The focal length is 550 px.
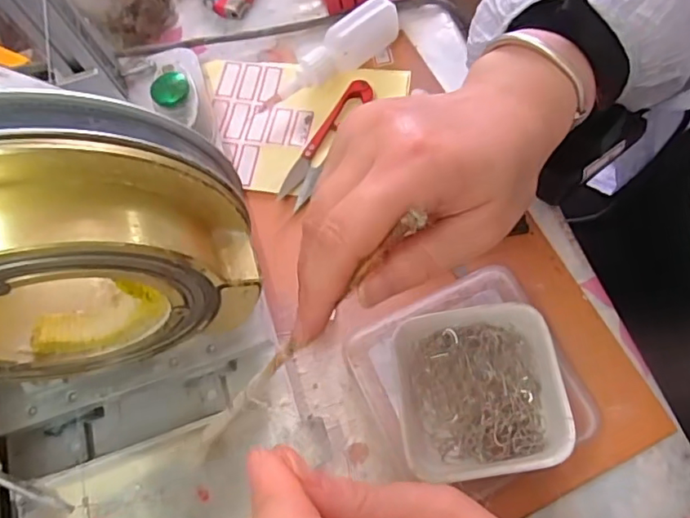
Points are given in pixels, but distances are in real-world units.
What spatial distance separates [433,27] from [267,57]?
0.410 feet

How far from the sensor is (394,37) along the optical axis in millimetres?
397

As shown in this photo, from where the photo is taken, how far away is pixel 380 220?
0.650 ft

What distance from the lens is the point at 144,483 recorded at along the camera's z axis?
28.4 cm

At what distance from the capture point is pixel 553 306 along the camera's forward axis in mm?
305

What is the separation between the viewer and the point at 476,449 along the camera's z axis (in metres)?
0.268

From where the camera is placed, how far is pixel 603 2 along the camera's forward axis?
0.838ft

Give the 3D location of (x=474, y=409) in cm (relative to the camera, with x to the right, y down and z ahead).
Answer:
(6.7, 7.7, 27.5)

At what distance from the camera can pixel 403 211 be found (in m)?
0.197

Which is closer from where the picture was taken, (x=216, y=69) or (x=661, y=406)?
(x=661, y=406)

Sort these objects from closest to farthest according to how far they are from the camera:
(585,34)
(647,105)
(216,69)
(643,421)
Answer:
(585,34)
(643,421)
(647,105)
(216,69)

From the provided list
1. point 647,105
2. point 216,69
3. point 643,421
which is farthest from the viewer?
point 216,69

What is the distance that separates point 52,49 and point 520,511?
360mm

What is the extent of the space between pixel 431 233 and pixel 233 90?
24.3cm

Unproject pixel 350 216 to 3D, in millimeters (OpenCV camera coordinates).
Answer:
(3, -15, 199)

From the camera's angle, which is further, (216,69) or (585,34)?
(216,69)

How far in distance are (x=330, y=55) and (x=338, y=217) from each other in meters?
0.208

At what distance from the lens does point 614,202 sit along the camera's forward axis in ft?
1.379

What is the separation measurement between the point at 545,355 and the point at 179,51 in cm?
31.8

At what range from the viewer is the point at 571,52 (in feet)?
0.820

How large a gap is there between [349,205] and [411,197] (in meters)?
0.023

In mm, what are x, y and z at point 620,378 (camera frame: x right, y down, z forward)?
(151, 66, 286)

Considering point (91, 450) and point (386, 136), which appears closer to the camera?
point (386, 136)
